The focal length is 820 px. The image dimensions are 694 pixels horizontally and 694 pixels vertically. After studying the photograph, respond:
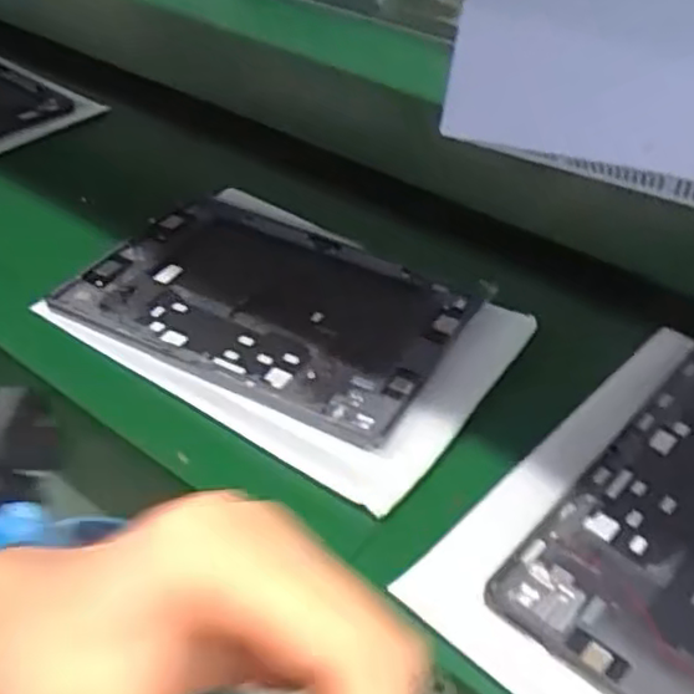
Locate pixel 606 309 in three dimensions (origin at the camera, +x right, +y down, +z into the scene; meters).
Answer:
(0.175, -0.026, 0.557)

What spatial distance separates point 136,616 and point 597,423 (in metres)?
0.34

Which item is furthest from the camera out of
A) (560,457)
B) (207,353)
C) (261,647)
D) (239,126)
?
(239,126)

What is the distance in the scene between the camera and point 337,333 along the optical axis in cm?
53.6

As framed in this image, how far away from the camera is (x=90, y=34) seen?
3.504ft

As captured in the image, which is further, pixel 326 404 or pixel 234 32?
pixel 234 32

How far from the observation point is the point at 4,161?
2.268ft

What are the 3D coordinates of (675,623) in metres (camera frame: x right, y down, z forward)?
(0.154, 0.130, 0.389)

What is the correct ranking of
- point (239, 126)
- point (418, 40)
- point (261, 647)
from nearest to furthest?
point (261, 647) < point (239, 126) < point (418, 40)

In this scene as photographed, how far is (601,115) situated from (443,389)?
183 millimetres

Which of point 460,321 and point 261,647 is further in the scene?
point 460,321

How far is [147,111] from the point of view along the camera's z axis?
2.498 ft

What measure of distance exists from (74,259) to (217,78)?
545 mm

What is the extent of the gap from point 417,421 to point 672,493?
143 millimetres

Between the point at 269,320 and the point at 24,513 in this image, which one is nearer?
the point at 24,513

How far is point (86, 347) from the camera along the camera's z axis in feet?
1.69

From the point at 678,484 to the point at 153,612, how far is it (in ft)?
1.13

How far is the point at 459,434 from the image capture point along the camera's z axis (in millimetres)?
474

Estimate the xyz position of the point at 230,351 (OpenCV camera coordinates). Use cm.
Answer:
(-7.4, 0.3, 51.6)

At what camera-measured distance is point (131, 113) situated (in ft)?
2.50

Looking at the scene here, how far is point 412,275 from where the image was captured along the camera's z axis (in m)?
0.58

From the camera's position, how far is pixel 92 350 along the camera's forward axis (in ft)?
1.69

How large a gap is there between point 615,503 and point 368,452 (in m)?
0.13
